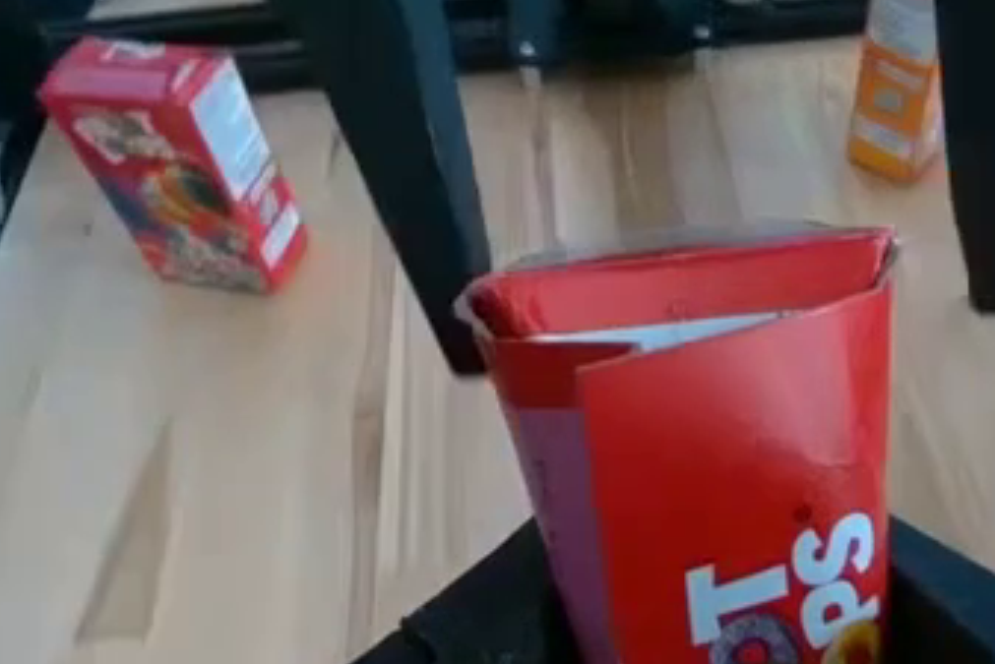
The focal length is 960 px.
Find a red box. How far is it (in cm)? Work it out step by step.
Location: (152, 110)
Endpoints: (111, 42), (273, 288)
Size in pixels = √((273 - 111)² + (288 - 42)²) = 295 px
True size ≈ 13.5 cm
Distance = focal length × true size / size in pixels = 960 × 13.5 / 295 = 43.9 cm
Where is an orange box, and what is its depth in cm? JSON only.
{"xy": [899, 72], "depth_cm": 48.0}
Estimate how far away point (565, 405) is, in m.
0.077
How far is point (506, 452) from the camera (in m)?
0.444
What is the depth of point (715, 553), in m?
0.077
